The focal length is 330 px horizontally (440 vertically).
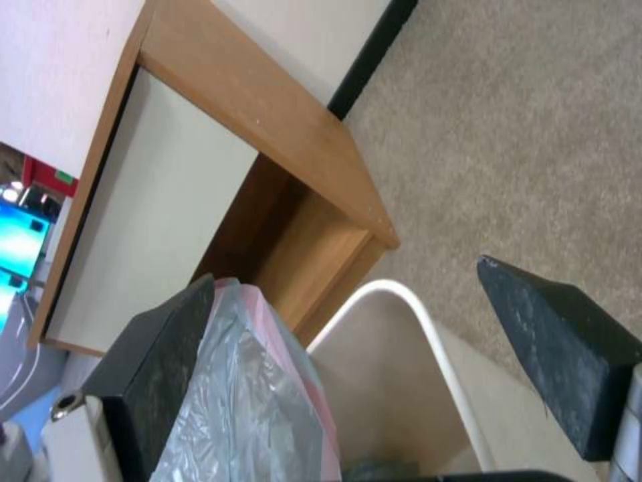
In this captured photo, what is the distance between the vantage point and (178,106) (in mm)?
385

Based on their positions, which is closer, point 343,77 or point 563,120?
point 563,120

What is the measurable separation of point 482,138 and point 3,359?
16.750 ft

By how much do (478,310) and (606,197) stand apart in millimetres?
178

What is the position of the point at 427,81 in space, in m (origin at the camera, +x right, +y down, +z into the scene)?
(0.217, -0.248, 0.667)

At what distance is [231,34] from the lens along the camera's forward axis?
23.24 inches

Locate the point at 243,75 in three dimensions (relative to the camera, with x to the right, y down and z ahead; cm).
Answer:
(-12.4, -19.7, 51.2)

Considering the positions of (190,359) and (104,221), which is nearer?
(190,359)

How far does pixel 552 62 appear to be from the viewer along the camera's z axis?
485 mm

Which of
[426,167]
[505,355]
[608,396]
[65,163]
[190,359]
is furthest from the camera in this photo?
[65,163]

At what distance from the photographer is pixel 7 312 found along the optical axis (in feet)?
12.409

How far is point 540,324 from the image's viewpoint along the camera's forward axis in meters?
0.090

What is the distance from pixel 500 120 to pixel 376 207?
22.7 cm

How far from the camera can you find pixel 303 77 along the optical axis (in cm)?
79.1

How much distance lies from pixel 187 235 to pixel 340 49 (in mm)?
522

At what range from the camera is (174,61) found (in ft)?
1.245

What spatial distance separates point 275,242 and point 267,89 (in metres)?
0.305

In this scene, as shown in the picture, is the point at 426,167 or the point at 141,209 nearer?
the point at 141,209

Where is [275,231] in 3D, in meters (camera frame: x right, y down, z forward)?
(-0.115, -0.019, 0.802)

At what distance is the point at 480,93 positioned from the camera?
56.4cm

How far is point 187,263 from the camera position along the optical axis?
1.664ft

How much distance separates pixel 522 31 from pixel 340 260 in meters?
0.421

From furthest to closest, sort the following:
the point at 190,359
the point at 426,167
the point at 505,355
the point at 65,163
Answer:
1. the point at 65,163
2. the point at 426,167
3. the point at 505,355
4. the point at 190,359
